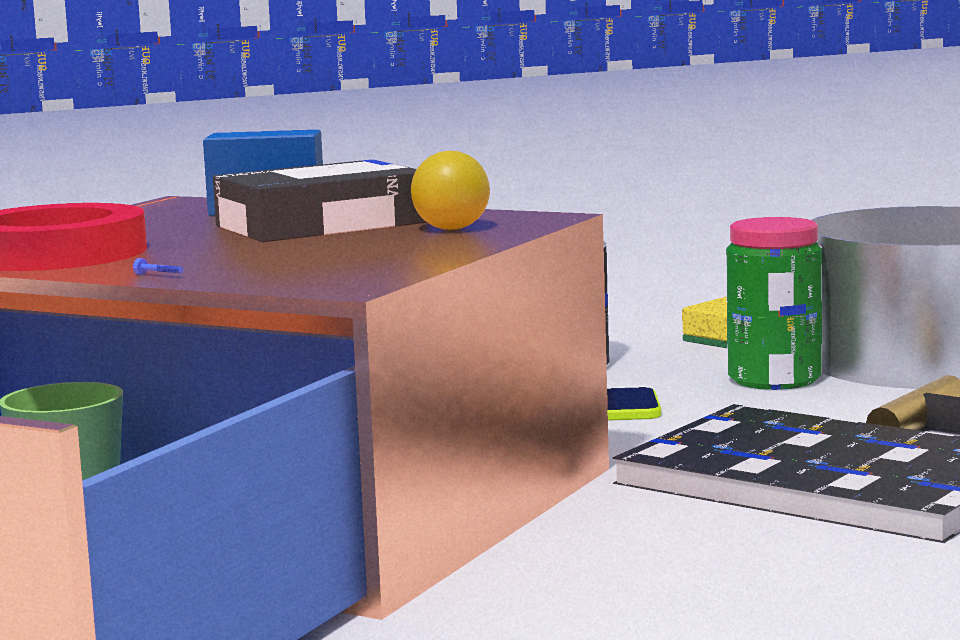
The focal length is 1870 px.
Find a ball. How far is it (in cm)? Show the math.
Location: (450, 190)
Opposite edges: (422, 162), (477, 217)
Size in the image = sqrt((477 - 422)^2 + (217 - 162)^2) = 78 px
Physical size ≈ 5.0 cm
Distance = focal length * physical size / size in the image = 1870 * 5.0 / 78 = 119.9 cm
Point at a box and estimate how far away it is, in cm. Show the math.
Location: (315, 200)
Opposite edges: (215, 211), (410, 191)
Size in the image = sqrt((410 - 215)^2 + (211 - 191)^2) = 196 px
Physical size ≈ 13.3 cm
Distance = focal length * physical size / size in the image = 1870 * 13.3 / 196 = 126.9 cm
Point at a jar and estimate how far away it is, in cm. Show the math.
Location: (774, 303)
Opposite edges: (774, 217), (774, 389)
Size in the image = 389 - 217 = 172 px
Physical size ≈ 13.7 cm
Distance = focal length * physical size / size in the image = 1870 * 13.7 / 172 = 148.9 cm
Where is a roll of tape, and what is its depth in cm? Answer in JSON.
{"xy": [69, 241], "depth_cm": 112.7}
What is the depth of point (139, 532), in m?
0.856
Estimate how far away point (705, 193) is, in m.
2.543
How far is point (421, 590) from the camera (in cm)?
106.5
